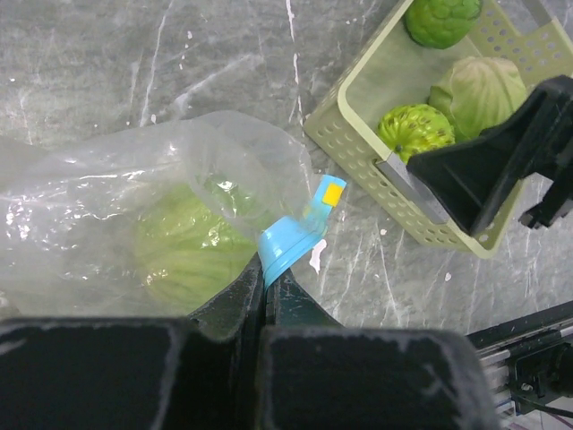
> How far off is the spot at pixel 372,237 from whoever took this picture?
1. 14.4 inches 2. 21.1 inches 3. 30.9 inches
1
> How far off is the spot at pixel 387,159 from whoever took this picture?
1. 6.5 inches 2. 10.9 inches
2
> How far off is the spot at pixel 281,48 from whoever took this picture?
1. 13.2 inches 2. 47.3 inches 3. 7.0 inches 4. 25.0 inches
1
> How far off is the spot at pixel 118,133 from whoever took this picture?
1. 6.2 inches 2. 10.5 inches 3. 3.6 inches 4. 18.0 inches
2
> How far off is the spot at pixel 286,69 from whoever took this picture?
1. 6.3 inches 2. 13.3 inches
2
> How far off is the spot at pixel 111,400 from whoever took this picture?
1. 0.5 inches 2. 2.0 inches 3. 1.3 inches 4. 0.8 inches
3
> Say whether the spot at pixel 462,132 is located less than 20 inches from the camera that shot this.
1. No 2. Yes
2
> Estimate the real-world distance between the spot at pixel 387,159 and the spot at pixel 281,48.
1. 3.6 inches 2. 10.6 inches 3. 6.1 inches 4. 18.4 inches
3
